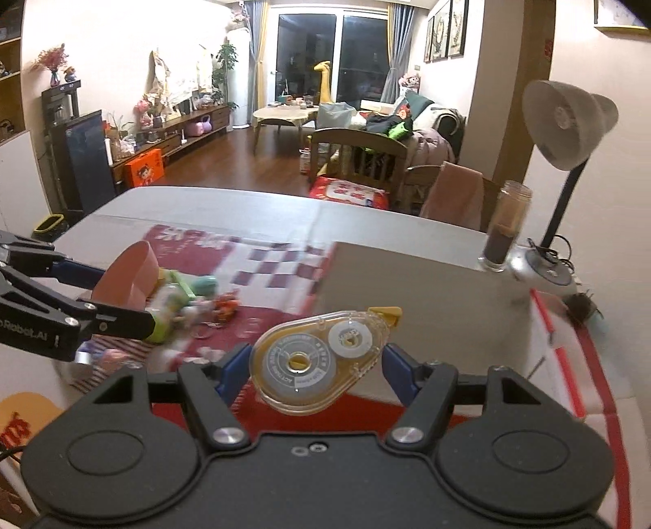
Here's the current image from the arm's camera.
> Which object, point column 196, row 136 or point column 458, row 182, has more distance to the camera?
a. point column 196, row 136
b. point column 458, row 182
a
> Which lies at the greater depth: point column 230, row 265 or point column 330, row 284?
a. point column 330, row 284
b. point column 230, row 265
b
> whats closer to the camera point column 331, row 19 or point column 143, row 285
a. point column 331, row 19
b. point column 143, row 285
b
